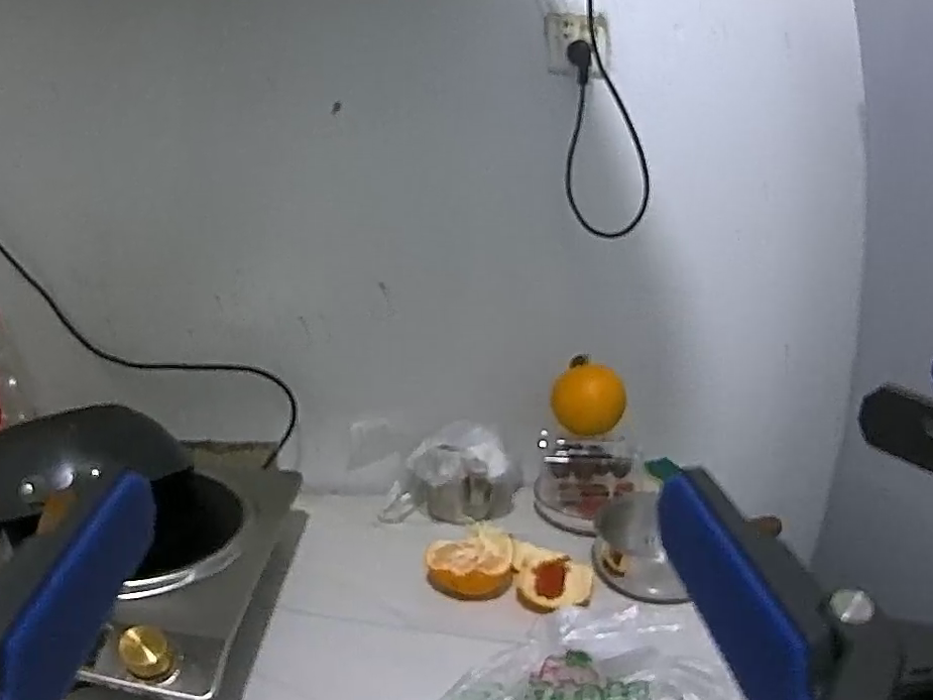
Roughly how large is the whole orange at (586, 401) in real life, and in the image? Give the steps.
Actual span ≈ 9.1 cm
Edges: (565, 427), (613, 370)
Span in the image = sqrt((613 - 565)^2 + (427 - 370)^2) = 75 px
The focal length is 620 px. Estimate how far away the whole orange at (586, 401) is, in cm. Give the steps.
Distance = focal length * actual span / span in the image = 620 * 9.1 / 75 = 75.2 cm
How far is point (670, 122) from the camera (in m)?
0.817
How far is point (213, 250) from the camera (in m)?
0.813
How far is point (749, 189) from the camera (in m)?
0.835
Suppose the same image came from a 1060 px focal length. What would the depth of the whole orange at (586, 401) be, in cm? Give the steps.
Distance = focal length * actual span / span in the image = 1060 * 9.1 / 75 = 128.6 cm
